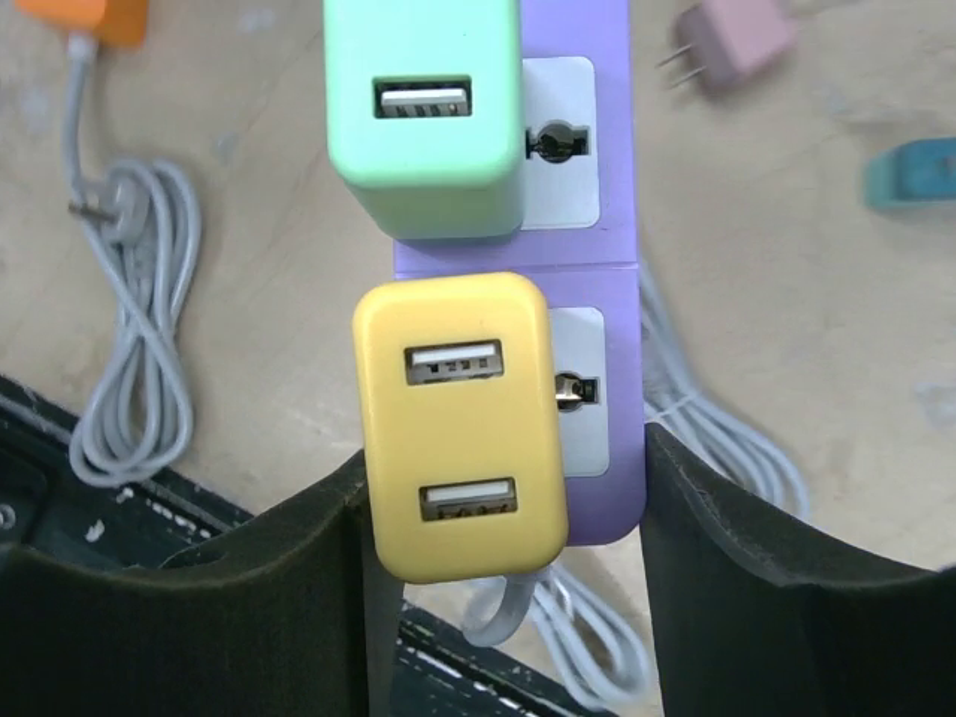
Operator: If a scanner bar swept this photo starting at its right side, which would it pass over later, the purple socket strip at pixel column 577, row 262 or the green adapter?
A. the green adapter
B. the purple socket strip
Robot: A.
Operator: If someone pokes the right side of the green adapter from the camera's perspective, does it slide farther or closer with respect to the purple socket strip at pixel column 577, row 262?
A. closer
B. farther
Robot: B.
